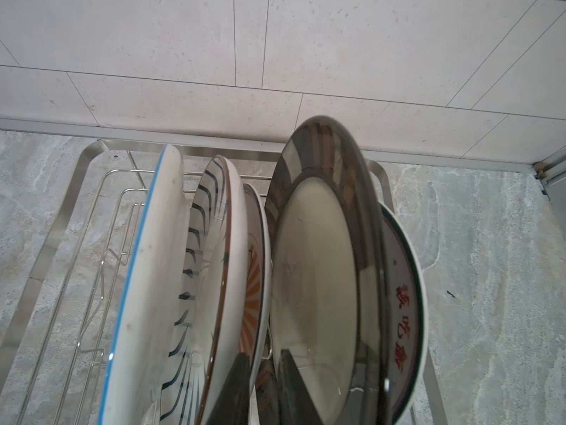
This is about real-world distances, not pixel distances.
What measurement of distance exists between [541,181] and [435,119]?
24.3 cm

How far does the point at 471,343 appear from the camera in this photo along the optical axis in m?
0.312

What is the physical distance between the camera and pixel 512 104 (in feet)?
1.286

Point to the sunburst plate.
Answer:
(254, 294)

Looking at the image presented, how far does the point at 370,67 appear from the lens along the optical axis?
336 mm

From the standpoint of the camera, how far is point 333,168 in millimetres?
131

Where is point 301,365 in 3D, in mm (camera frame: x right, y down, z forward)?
(11, 92, 148)

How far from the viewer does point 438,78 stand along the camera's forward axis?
35.3 cm

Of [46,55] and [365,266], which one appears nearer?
[365,266]

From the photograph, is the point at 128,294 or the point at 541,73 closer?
the point at 128,294

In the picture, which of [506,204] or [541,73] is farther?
[506,204]

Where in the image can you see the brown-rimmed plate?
[317,275]

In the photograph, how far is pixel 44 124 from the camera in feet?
1.168

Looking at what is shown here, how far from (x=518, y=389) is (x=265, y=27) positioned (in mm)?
492

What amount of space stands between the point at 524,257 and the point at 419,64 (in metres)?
0.296

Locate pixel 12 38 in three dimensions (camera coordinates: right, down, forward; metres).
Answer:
(-0.336, -0.204, 0.277)

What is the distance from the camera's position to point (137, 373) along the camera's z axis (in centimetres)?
8.4

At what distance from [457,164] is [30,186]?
66.9 centimetres

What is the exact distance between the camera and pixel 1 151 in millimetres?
320
